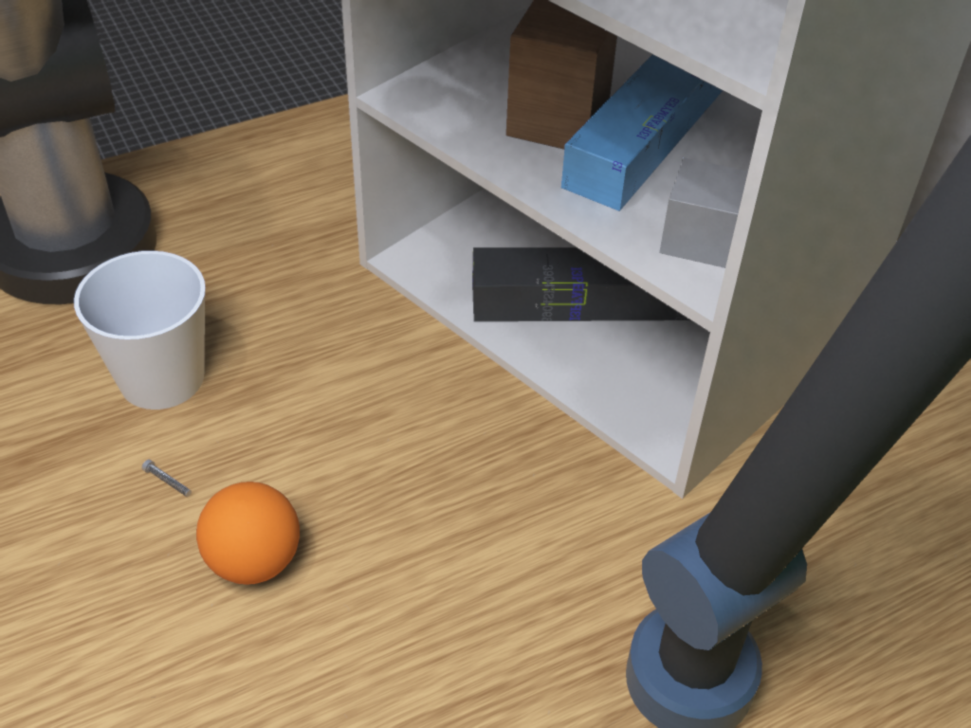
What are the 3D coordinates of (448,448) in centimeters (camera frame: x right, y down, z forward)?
(-2.7, 6.3, 87.1)

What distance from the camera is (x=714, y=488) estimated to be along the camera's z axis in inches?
33.57

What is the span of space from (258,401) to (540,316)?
0.232 metres

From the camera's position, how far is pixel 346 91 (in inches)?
105.15

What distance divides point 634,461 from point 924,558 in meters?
0.209

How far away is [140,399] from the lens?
0.880m

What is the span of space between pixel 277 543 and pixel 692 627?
27.1cm

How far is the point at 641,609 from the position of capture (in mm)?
782

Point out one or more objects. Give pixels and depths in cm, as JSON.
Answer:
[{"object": "bolt", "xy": [165, 477], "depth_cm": 83.8}]

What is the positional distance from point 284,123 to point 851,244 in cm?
57.2

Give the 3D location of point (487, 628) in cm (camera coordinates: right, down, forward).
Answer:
(0.2, 17.3, 77.0)

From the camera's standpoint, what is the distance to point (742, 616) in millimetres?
628

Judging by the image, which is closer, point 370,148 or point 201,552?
point 201,552

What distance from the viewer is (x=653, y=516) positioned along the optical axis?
835 millimetres

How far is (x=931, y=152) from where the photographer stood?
3.128 feet

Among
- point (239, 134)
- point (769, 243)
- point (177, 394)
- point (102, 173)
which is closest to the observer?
point (769, 243)

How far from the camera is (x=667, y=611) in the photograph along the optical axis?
658 millimetres

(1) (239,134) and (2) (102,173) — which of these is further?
(1) (239,134)
